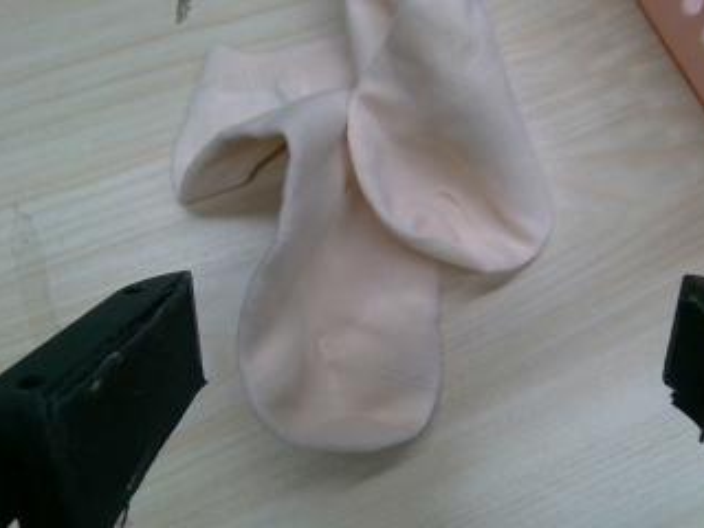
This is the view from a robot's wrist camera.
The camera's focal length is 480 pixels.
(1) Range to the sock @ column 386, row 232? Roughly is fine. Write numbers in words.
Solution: One hundred seventy-two millimetres
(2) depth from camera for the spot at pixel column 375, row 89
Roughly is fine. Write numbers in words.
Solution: One hundred sixty-eight millimetres
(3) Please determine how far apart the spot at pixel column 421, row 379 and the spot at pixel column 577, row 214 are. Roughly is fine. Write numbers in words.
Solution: Eighty-four millimetres
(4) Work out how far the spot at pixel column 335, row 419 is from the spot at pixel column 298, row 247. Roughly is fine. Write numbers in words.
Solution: Fifty-seven millimetres
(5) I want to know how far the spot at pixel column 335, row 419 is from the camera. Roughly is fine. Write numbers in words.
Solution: One hundred fifty-five millimetres
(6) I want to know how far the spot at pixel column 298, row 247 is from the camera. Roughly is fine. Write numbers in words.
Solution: One hundred sixty-one millimetres
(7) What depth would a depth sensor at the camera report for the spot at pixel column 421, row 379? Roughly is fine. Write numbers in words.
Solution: One hundred fifty-eight millimetres
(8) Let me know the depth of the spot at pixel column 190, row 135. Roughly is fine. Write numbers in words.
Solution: One hundred eighty-nine millimetres
